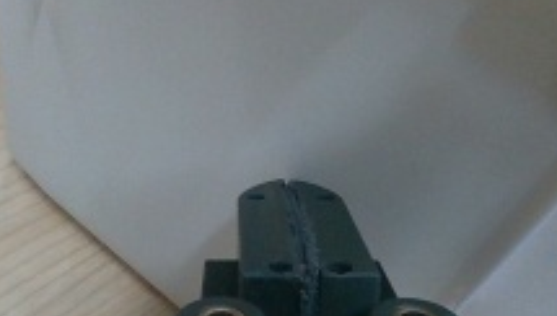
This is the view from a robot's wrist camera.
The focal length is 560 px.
(1) Camera distance of the white wall at <306, 58>? Roughly is fine.
Solution: 9 centimeters
(2) Range to pixel <133, 314>? Roughly is fine.
Solution: 15 centimeters
(3) Tell me which of pixel <454, 187> and pixel <47, 117> is more distant from the lens.
Solution: Pixel <47, 117>
(4) Pixel <182, 174> closer than pixel <457, 34>? (Y/N)
Solution: N
(5) Give the depth of pixel <260, 268> relative to the camera. Roughly is fine.
Solution: 8 centimeters
(6) Could you tell me how far apart pixel <47, 117> and the white wall at <306, 58> really are? Roughly is fine.
Solution: 8 centimeters
